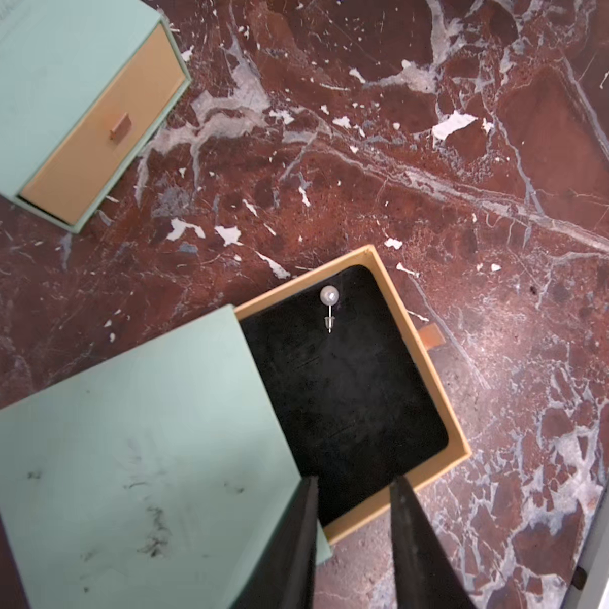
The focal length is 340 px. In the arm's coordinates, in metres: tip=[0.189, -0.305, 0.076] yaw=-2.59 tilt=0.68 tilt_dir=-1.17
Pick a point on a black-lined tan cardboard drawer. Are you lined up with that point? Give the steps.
Black-lined tan cardboard drawer: pixel (344, 394)
Going straight down, the gripper lands at: (341, 460)
Gap right in the image: about 0.001 m
Gap up in the image: about 0.024 m
Image right, in the arm's axes = (cos(yaw), sin(yaw)) = (cos(-2.59), sin(-2.59)) = (-0.852, -0.524)
Image up, in the arm's axes = (-sin(yaw), cos(yaw)) = (0.524, -0.852)
Move = gap right * image right + gap up * image up = 0.001 * (-0.852, -0.524) + 0.024 * (0.524, -0.852) = (0.012, -0.021) m
Target = tip + move = (0.189, -0.305) + (0.012, -0.021) = (0.201, -0.326) m
Length of the move = sqrt(0.012^2 + (-0.021)^2) = 0.024 m
Lined up (within 0.02 m)? 0.024 >= 0.02, so no
